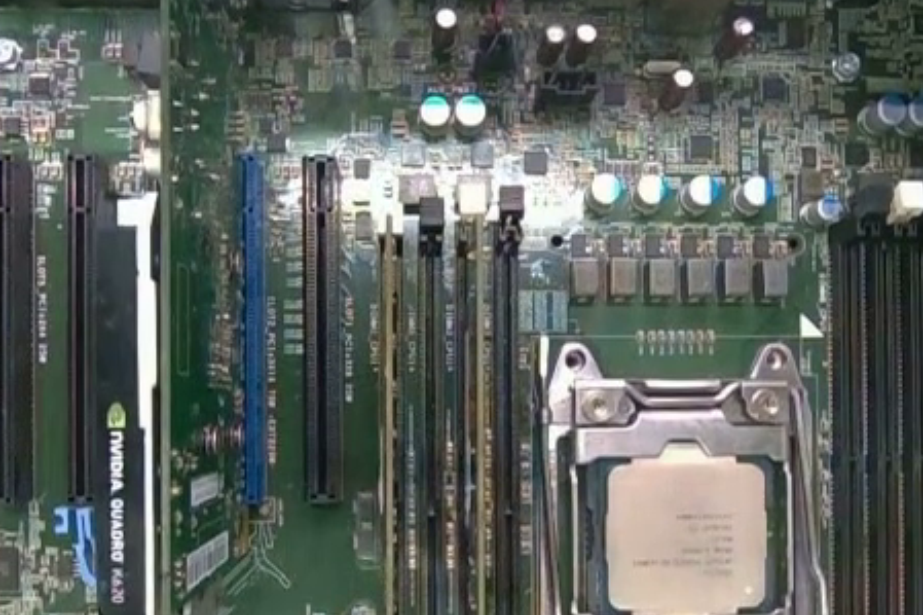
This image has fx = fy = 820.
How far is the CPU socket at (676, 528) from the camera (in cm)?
22.3
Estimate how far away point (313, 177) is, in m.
0.210
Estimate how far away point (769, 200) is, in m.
0.217
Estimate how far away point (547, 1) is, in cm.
22.0
